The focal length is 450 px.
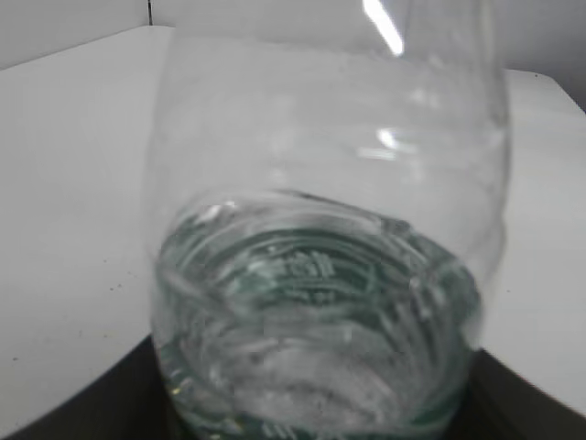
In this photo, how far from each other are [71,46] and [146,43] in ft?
0.284

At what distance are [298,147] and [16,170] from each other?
19.6cm

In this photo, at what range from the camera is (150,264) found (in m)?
0.226

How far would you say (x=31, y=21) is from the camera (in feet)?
1.561

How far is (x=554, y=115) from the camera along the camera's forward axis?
460mm

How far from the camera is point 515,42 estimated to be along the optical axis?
0.589 metres

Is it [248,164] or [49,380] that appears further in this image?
[248,164]

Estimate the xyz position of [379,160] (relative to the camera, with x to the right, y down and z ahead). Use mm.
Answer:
(68, -34, 352)

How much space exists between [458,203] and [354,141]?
0.348 feet

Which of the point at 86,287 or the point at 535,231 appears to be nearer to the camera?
the point at 86,287

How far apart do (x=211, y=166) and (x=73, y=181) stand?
0.089m

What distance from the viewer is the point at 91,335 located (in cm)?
18.6

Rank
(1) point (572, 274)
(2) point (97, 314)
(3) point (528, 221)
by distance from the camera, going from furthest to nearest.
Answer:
1. (3) point (528, 221)
2. (1) point (572, 274)
3. (2) point (97, 314)

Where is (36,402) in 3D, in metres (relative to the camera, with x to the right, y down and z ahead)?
(-0.089, 0.068, 0.157)

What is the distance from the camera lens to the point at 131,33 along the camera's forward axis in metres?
0.612

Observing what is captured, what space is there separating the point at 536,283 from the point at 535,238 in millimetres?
45

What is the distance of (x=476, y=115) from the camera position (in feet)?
1.446

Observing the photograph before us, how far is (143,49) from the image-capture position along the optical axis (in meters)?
0.551

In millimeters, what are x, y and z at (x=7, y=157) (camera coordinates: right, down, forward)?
(-191, -32, 305)

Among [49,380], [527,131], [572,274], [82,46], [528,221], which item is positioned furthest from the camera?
[82,46]

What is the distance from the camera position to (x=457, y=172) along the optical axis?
1.125ft

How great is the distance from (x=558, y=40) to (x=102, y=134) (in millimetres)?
547

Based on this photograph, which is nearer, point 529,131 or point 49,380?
point 49,380
